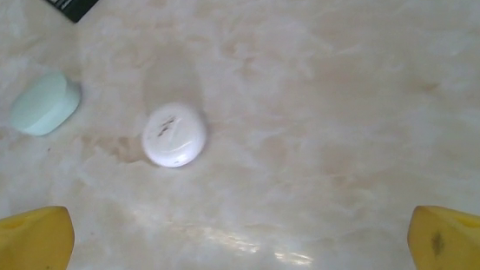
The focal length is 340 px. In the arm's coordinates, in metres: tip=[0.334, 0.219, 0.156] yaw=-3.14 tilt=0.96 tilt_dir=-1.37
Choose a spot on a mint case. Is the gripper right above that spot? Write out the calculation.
Mint case: at (44, 104)
Where the gripper would land: (298, 251)
Offset right in the picture ~ -0.198 m
Offset up in the picture ~ 0.112 m
Picture right, in the arm's axes = (cos(yaw), sin(yaw)) = (cos(-3.14), sin(-3.14)) = (-1.000, -0.002)
Picture up, in the arm's axes = (-sin(yaw), cos(yaw)) = (0.002, -1.000)
Move = offset right * picture right + offset up * picture up = -0.198 * (-1.000, -0.002) + 0.112 * (0.002, -1.000) = (0.198, -0.112) m
Goal = tip + move = (0.334, 0.219) + (0.198, -0.112) = (0.532, 0.107) m
Distance to move = sqrt(0.198**2 + (-0.112)**2) = 0.227 m
Lined up (within 0.02 m)? 0.227 >= 0.02, so no
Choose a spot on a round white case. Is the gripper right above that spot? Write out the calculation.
Round white case: at (174, 135)
Where the gripper would land: (298, 251)
Offset right in the picture ~ -0.082 m
Offset up in the picture ~ 0.077 m
Picture right, in the arm's axes = (cos(yaw), sin(yaw)) = (cos(-3.14), sin(-3.14)) = (-1.000, -0.002)
Picture up, in the arm's axes = (-sin(yaw), cos(yaw)) = (0.002, -1.000)
Move = offset right * picture right + offset up * picture up = -0.082 * (-1.000, -0.002) + 0.077 * (0.002, -1.000) = (0.082, -0.077) m
Goal = tip + move = (0.334, 0.219) + (0.082, -0.077) = (0.416, 0.142) m
Distance to move = sqrt(0.082**2 + (-0.077)**2) = 0.112 m
Lined up (within 0.02 m)? 0.112 >= 0.02, so no
